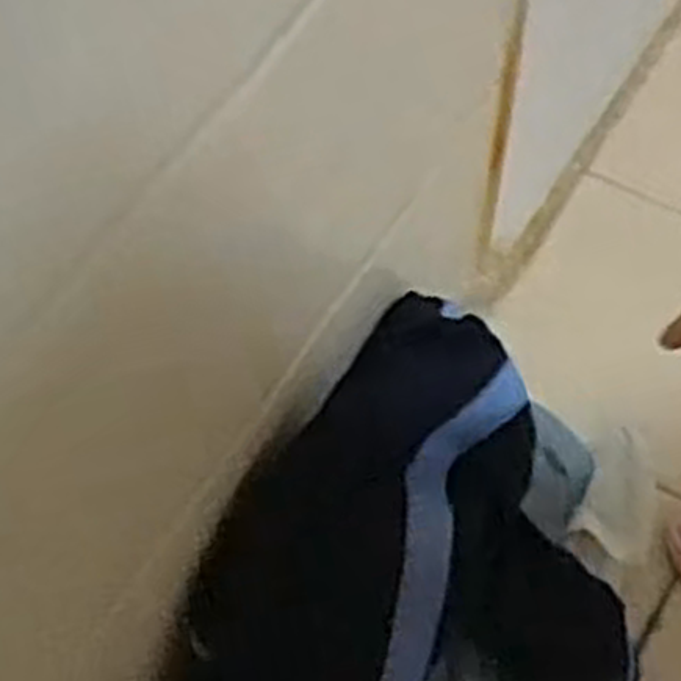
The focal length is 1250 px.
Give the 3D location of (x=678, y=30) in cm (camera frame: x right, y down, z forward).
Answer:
(38.4, -35.2, 143.8)

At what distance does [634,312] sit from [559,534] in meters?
0.424

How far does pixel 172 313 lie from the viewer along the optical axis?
0.716 metres

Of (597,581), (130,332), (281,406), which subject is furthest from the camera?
(597,581)

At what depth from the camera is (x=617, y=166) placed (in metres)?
1.347

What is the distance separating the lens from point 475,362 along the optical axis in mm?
938

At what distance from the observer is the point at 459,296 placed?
1.228m

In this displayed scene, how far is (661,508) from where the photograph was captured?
1097 millimetres

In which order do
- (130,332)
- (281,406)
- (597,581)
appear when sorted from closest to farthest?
1. (130,332)
2. (281,406)
3. (597,581)

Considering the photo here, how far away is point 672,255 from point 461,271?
0.287 meters

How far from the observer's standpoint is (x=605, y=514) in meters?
1.027

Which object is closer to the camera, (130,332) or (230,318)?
(130,332)

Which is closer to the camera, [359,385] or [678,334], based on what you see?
[678,334]

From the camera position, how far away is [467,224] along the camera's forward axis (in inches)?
45.35

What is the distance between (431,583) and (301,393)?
0.568 feet

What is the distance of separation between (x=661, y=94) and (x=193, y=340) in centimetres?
81.3

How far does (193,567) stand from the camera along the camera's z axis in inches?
35.70

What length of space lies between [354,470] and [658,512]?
300mm

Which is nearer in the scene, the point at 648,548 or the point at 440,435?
the point at 440,435

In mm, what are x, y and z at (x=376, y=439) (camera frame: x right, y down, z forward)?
(26, 73, 927)

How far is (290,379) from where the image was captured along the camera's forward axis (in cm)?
91.0

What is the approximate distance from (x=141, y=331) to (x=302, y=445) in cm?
25.3

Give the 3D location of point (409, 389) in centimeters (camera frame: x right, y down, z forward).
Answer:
(5.1, 3.6, 93.7)
